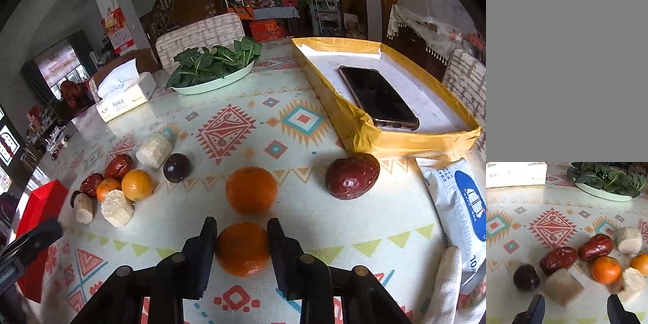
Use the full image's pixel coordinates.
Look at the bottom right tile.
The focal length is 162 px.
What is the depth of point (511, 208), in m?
0.26
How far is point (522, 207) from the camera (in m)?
0.26
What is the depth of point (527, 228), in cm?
22.8
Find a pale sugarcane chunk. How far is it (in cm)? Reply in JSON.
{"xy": [564, 288], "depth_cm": 14.2}
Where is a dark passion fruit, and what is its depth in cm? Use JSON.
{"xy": [526, 277], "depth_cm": 14.8}
